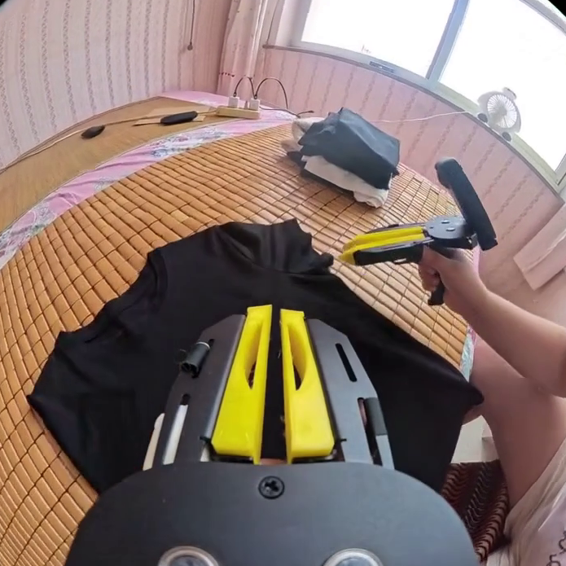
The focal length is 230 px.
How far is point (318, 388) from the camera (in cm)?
7.5

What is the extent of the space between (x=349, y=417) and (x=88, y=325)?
1.104 ft

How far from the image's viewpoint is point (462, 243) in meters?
0.217

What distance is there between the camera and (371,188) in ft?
1.657

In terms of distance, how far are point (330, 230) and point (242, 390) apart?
404 mm

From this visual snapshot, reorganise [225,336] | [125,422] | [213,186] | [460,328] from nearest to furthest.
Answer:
[225,336], [125,422], [460,328], [213,186]

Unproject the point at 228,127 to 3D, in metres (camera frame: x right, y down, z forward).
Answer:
(-0.191, -0.563, 0.713)

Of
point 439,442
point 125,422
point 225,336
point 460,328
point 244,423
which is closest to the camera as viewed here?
point 244,423

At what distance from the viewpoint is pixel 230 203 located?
0.436m

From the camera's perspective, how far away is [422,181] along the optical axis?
2.482 ft

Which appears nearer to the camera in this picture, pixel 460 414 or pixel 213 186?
pixel 460 414

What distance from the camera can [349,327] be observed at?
0.311 meters

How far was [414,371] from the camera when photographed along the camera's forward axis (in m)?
0.287

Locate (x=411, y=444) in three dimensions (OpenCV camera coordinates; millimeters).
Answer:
(173, 207, 225)

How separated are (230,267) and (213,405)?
283 mm

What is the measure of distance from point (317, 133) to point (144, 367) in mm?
576

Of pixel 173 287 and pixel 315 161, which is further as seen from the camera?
pixel 315 161

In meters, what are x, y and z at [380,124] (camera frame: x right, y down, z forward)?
(0.565, -0.942, 1.105)

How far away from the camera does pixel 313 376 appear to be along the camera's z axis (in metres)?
0.079

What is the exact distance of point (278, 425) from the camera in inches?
8.76

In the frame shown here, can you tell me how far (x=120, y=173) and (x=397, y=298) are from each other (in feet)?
2.255

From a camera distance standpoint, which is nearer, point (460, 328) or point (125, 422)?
point (125, 422)

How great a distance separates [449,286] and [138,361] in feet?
1.296
